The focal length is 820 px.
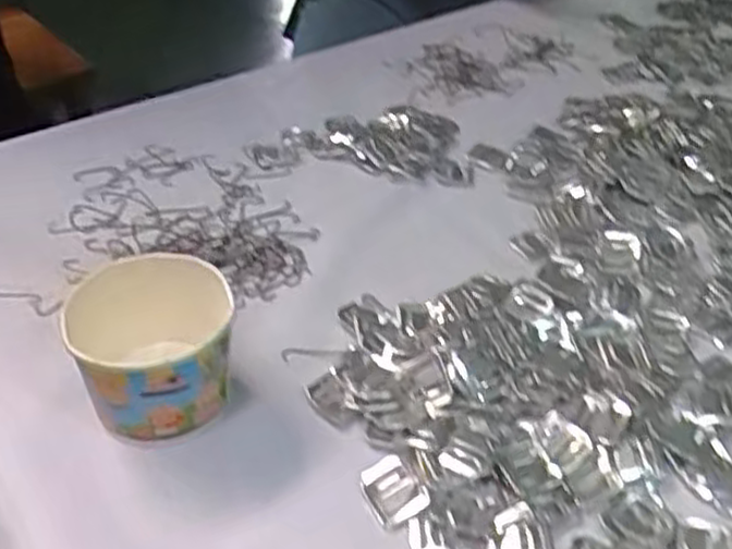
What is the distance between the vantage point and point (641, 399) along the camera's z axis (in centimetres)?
50.1

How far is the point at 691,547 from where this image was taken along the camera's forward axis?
42.8cm

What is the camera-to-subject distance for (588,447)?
1.550 feet

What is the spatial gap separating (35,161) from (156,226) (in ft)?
0.552

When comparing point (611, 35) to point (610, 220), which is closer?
point (610, 220)

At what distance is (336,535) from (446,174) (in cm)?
36.9

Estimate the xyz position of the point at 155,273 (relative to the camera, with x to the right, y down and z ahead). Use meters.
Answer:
(-0.122, 0.000, 0.479)

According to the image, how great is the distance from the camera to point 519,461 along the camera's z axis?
0.456 metres

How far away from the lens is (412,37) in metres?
0.971

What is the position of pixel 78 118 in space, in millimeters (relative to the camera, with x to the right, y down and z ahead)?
(-271, -148, 784)

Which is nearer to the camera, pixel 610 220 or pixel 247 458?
pixel 247 458

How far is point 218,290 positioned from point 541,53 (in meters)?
0.578

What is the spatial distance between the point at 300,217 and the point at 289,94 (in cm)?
28.4

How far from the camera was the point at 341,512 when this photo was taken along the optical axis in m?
0.447

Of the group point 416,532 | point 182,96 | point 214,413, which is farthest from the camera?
point 182,96

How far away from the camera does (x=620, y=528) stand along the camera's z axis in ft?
1.421

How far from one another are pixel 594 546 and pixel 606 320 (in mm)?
179

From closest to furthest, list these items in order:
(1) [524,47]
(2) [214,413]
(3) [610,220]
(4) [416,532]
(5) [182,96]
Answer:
(4) [416,532], (2) [214,413], (3) [610,220], (5) [182,96], (1) [524,47]

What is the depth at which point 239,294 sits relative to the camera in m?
0.581

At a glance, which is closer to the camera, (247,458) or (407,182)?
(247,458)

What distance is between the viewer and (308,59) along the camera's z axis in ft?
2.957

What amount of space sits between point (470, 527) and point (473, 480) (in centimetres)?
2.6

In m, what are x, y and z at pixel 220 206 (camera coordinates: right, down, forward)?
(-0.117, -0.055, 0.665)
